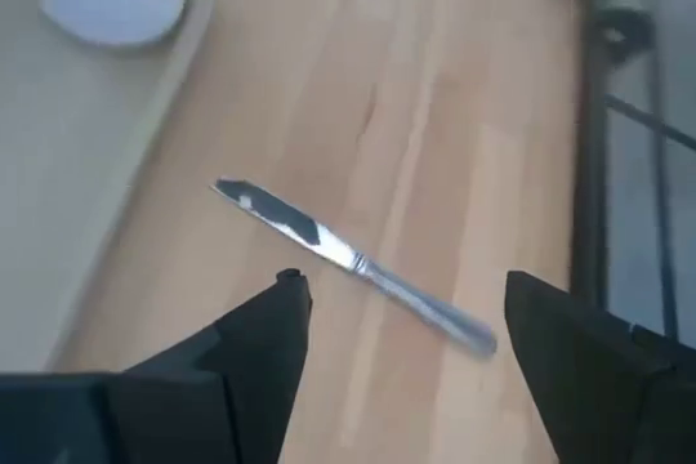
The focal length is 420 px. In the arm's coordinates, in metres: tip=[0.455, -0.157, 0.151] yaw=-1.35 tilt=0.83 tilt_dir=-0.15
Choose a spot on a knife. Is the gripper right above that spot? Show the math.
Knife: at (356, 263)
Going straight down, the gripper lands at: (287, 359)
Gap right in the picture ≈ 0.039 m
Gap up in the picture ≈ 0.061 m
Picture right, in the arm's axes = (cos(yaw), sin(yaw)) = (cos(-1.35), sin(-1.35)) = (0.219, -0.976)
Picture up, in the arm's axes = (-sin(yaw), cos(yaw)) = (0.976, 0.219)
Move = gap right × picture right + gap up × picture up = 0.039 × (0.219, -0.976) + 0.061 × (0.976, 0.219) = (0.068, -0.025) m
Goal = tip + move = (0.455, -0.157) + (0.068, -0.025) = (0.523, -0.182) m
Distance to move = √(0.068² + (-0.025)²) = 0.072 m
Lined up (within 0.02 m)? 0.072 ≥ 0.02, so no
